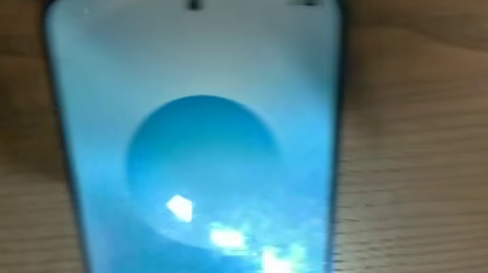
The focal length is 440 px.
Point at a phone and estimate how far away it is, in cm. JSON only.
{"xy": [195, 64], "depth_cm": 11.2}
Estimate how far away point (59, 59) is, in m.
0.109
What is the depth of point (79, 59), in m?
0.109
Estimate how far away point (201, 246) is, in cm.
13.1
